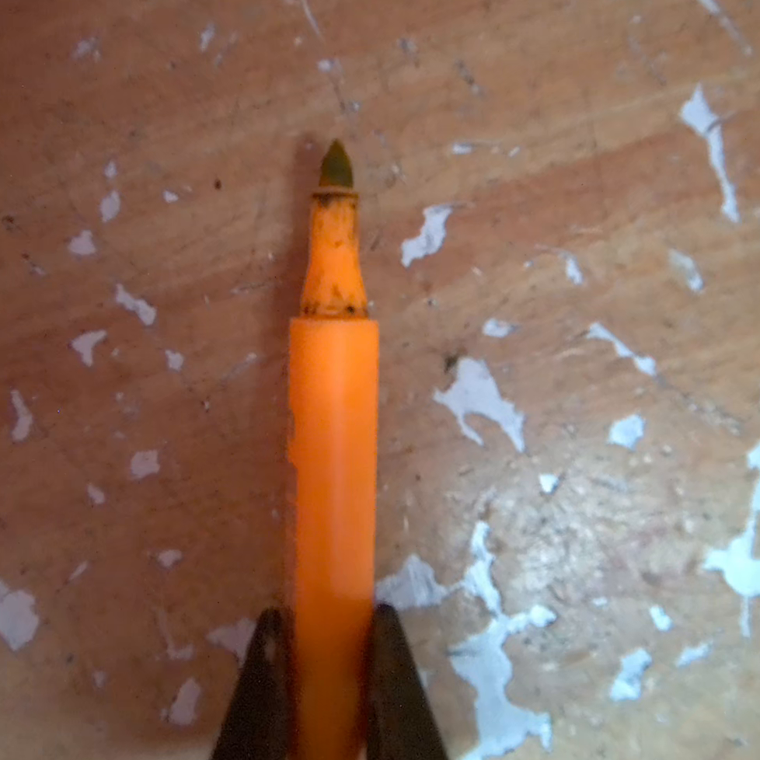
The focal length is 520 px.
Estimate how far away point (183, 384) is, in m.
0.096
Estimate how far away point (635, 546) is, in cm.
9.8
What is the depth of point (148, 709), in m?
0.100
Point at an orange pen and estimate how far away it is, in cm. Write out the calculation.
Location: (333, 332)
Opposite edges: (294, 481), (374, 483)
Size in pixels = √((374 - 294)² + (483 - 481)²) = 80 px
Actual size ≈ 1.3 cm
Depth = focal length · actual size / size in pixels = 520 · 1.3 / 80 = 8.4 cm
